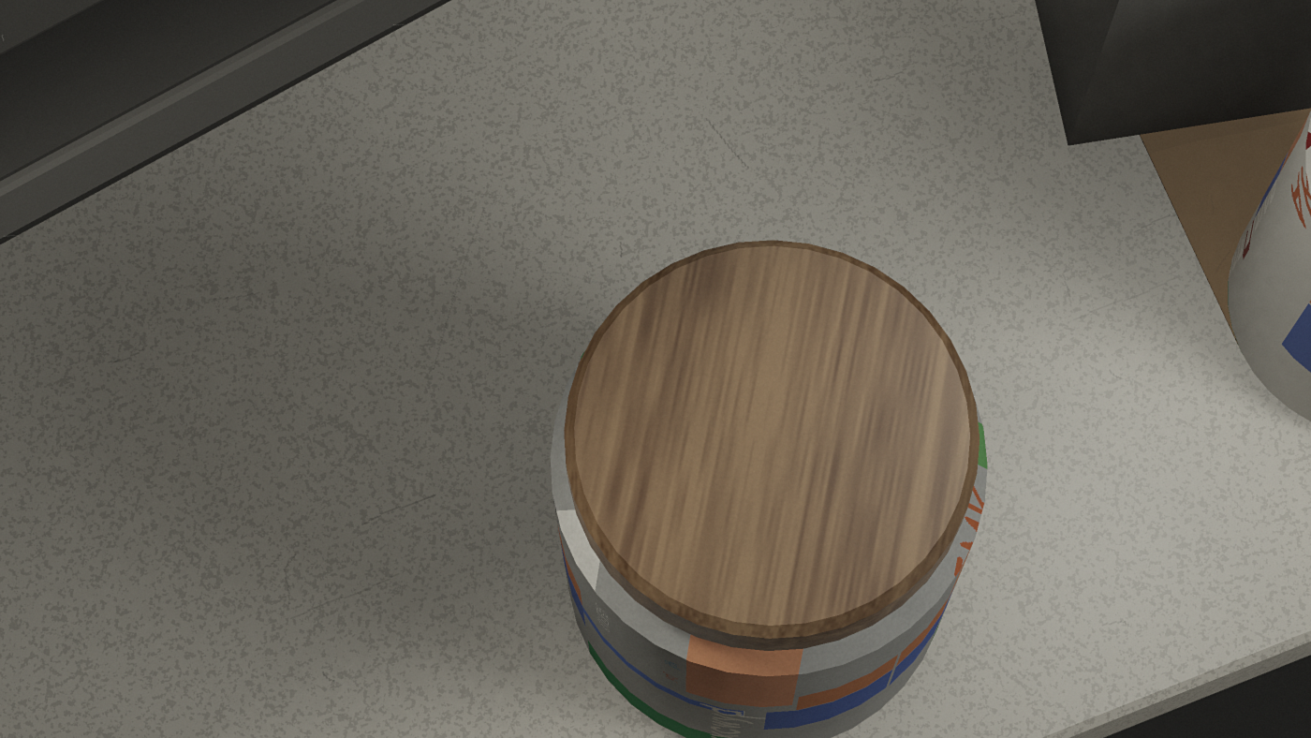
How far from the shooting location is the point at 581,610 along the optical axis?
1.859ft

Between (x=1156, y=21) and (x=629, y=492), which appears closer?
(x=629, y=492)

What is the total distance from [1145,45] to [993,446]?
0.321 feet

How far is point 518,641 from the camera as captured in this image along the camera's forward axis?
0.607m

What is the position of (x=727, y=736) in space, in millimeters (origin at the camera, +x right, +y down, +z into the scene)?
(15, 79, 579)

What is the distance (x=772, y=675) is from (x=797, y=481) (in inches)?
1.52

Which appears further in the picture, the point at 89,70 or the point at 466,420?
the point at 466,420

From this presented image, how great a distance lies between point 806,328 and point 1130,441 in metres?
0.135

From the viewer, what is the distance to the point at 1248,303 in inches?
23.79

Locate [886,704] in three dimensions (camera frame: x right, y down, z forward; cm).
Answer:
(5.2, 7.5, 60.2)

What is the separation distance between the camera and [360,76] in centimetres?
65.1

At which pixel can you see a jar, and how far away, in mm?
(765, 490), 505 mm

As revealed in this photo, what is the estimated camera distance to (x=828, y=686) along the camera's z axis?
533 mm

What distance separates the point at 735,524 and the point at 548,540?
11.9 cm

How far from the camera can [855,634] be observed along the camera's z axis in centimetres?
51.3

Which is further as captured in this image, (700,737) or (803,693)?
(700,737)

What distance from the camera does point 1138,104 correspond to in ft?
2.050

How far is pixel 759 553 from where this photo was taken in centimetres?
50.1
